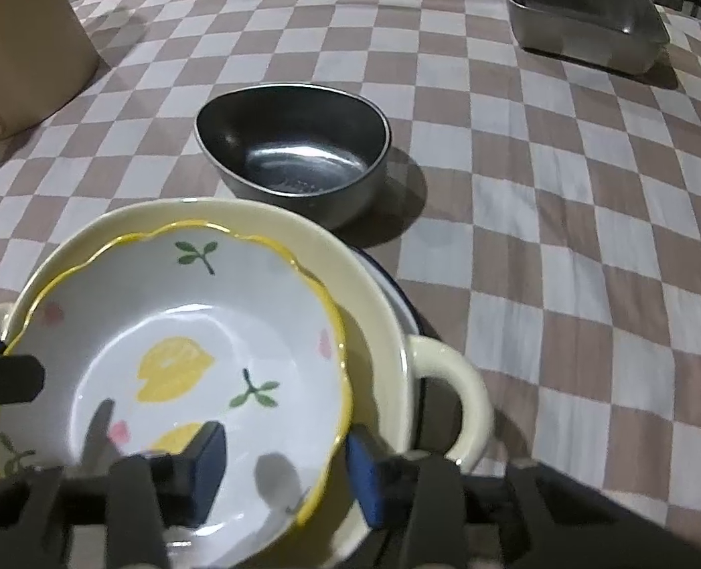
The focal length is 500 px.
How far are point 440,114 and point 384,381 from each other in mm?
222

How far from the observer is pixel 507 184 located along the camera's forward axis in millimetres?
283

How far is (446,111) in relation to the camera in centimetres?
32.0

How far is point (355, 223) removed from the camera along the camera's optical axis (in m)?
0.275

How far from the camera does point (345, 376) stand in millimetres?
155

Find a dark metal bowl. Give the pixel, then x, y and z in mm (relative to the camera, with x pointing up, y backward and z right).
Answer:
[294,158], at (78, -300, -33)

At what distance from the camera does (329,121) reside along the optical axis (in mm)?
286

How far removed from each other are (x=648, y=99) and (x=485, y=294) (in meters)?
0.241

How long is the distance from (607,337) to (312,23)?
34.6cm

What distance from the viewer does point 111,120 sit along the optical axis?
14.00 inches

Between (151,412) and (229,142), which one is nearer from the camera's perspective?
(151,412)

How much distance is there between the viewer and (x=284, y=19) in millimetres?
405

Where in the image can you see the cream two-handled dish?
[375, 302]

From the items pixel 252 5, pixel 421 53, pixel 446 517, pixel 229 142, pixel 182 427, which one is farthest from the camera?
pixel 252 5

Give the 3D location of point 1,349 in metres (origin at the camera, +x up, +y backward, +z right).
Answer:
(-0.025, -0.166, -0.143)

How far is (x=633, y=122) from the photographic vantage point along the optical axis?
308mm

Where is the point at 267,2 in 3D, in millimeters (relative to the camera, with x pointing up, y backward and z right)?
(279, -427, -73)

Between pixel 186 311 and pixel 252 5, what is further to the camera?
pixel 252 5
